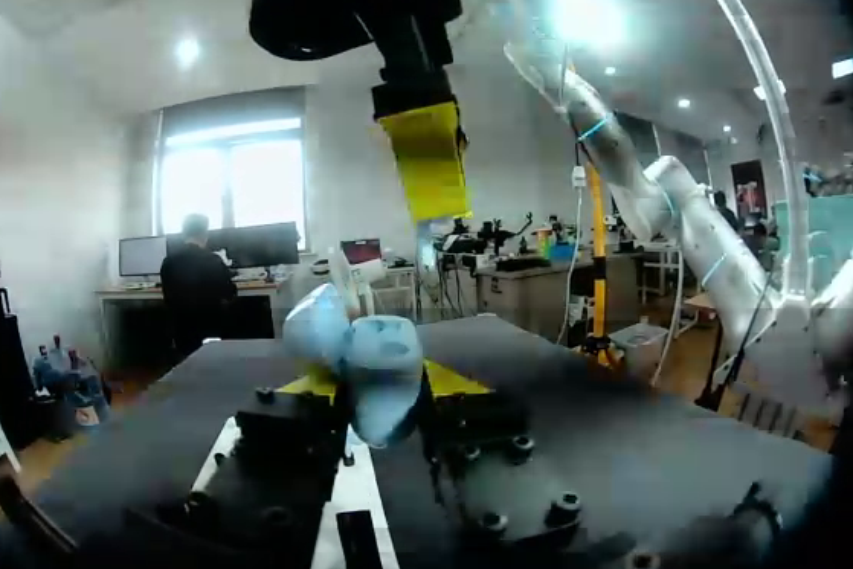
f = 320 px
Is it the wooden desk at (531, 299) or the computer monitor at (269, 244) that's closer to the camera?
Out of the wooden desk at (531, 299) and the computer monitor at (269, 244), closest to the camera is the wooden desk.
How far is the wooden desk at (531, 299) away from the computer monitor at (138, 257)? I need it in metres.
From the wooden desk at (531, 299) to the computer monitor at (138, 257) it is 2.969 m.
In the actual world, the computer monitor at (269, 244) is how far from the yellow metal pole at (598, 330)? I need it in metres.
The straight-line distance between the computer monitor at (269, 244) and the yellow metal pole at (598, 330) is 2.257 m.
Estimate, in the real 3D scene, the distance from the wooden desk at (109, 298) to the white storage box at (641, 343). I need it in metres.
The straight-line distance between the wooden desk at (109, 298) and the white storage box at (641, 343) is 3.621 m.
